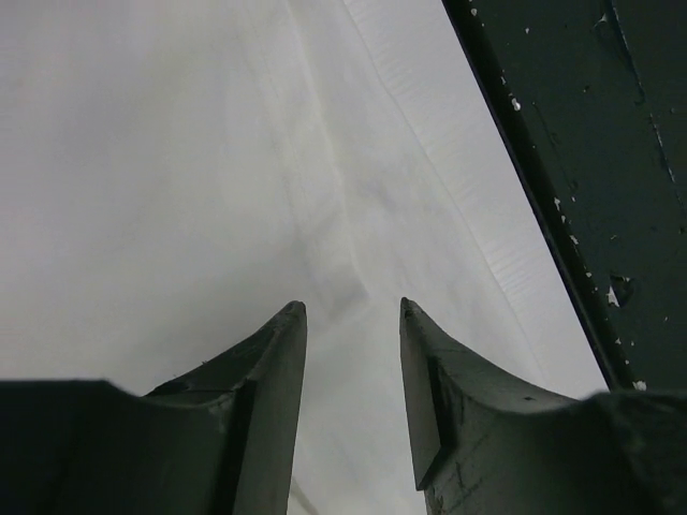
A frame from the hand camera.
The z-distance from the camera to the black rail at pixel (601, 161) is 211 mm.
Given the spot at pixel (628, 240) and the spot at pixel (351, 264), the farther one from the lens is the spot at pixel (628, 240).
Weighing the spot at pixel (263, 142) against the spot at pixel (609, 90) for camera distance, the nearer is the spot at pixel (263, 142).
